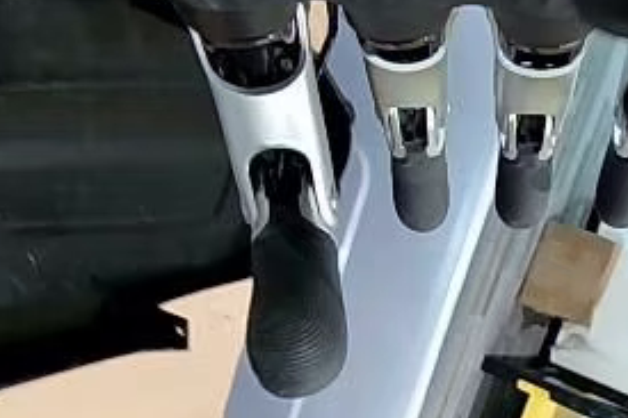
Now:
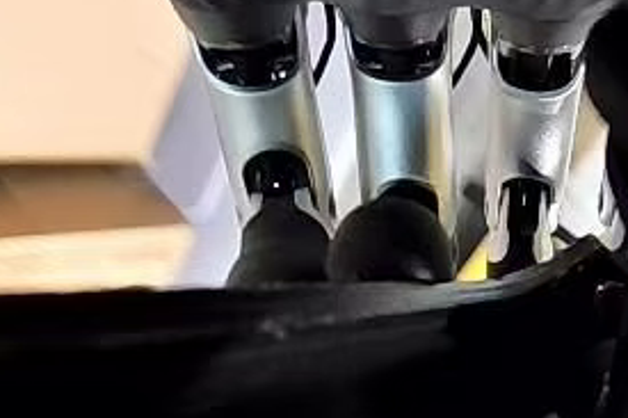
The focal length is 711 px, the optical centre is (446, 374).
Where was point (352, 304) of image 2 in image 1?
moved
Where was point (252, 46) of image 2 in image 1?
on the gripper
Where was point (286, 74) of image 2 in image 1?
on the gripper
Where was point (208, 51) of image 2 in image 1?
on the gripper
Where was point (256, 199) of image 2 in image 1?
on the gripper
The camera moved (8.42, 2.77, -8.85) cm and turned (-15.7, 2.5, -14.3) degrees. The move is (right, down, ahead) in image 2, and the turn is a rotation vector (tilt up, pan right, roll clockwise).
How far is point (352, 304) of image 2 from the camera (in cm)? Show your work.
In image 1: it moved, so can't triangulate
Depth ≈ 7.1 cm
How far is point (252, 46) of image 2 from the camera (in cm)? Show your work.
In image 1: it moves with the camera, so can't triangulate
Depth ≈ 10.4 cm
